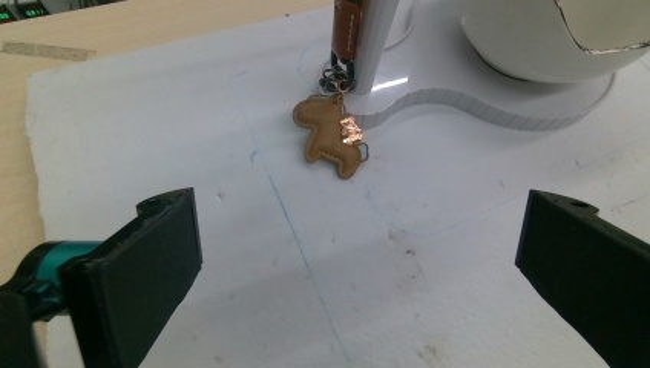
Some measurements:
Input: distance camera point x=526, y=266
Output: 92 mm
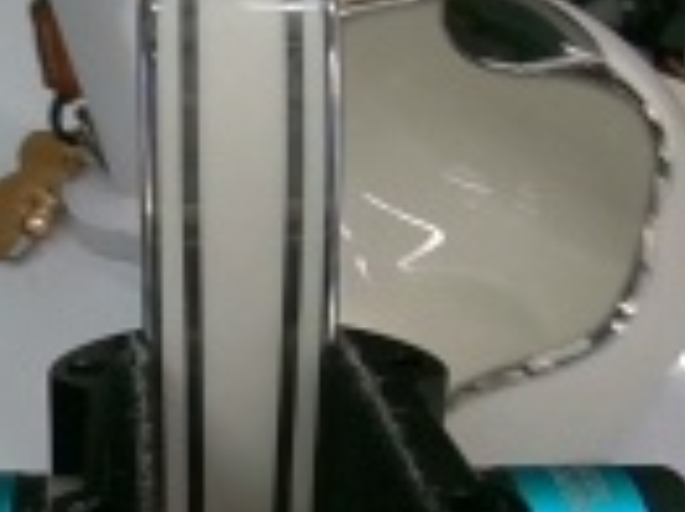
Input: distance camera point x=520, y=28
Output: 288 mm
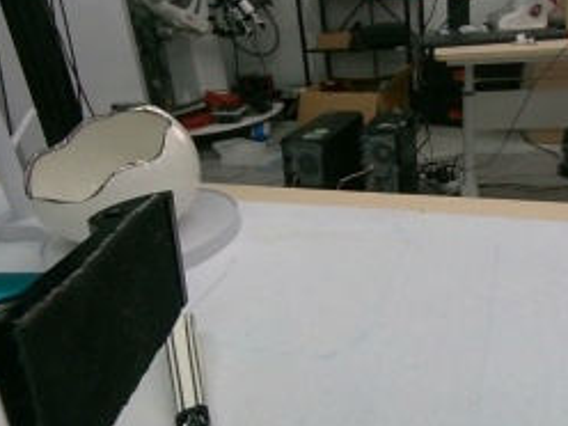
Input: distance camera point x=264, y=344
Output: 316 mm
